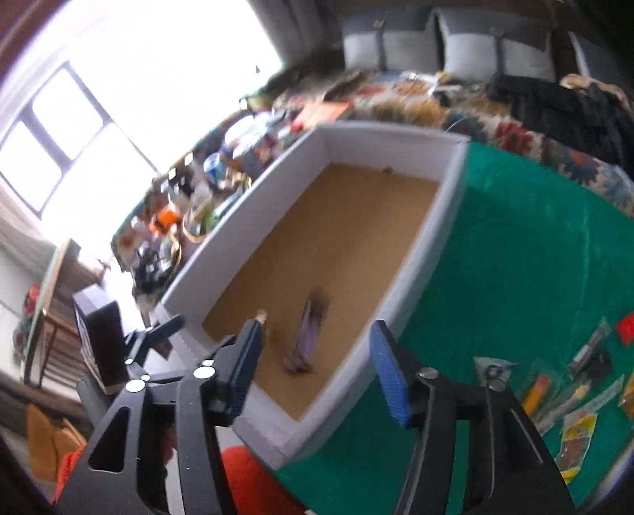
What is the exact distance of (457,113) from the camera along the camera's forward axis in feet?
1.914

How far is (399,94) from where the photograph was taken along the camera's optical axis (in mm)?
756

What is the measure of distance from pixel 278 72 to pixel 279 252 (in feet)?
4.217

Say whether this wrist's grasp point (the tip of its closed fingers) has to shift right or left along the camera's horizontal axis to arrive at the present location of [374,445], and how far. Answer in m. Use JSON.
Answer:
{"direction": "right", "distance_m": 0.066}

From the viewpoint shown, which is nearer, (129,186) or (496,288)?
(496,288)

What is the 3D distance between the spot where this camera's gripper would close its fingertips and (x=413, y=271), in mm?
130

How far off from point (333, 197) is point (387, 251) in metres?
0.162

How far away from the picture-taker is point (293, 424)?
0.264 meters

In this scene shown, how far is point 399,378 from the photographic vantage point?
0.074 m

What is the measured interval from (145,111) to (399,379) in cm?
272.1

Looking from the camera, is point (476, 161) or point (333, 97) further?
point (333, 97)

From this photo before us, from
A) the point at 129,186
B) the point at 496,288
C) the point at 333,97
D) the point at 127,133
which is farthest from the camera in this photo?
the point at 129,186

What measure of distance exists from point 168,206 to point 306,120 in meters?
0.630

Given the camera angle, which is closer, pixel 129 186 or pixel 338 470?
pixel 338 470

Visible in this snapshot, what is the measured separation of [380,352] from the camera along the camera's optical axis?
0.098m

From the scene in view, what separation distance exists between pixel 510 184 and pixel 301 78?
4.334 ft

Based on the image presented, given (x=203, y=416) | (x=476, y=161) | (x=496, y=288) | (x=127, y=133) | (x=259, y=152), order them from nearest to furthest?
1. (x=203, y=416)
2. (x=496, y=288)
3. (x=476, y=161)
4. (x=259, y=152)
5. (x=127, y=133)

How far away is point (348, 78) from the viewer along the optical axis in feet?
3.095

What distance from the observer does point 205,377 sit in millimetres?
71

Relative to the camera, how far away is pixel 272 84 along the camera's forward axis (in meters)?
1.113

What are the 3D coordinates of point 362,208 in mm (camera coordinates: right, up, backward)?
(81, 94, -408)

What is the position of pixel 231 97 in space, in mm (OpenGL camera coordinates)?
(-709, 1414, -1657)

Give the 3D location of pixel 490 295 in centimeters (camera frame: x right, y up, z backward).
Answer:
(22.5, -4.0, -25.5)

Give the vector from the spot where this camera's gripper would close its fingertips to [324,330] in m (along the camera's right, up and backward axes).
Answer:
(0.011, -0.052, -0.191)

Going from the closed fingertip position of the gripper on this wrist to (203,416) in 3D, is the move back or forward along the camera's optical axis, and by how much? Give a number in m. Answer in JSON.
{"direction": "back", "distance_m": 0.075}

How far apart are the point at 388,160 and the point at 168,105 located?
7.734 ft

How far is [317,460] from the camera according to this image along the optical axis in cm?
22.9
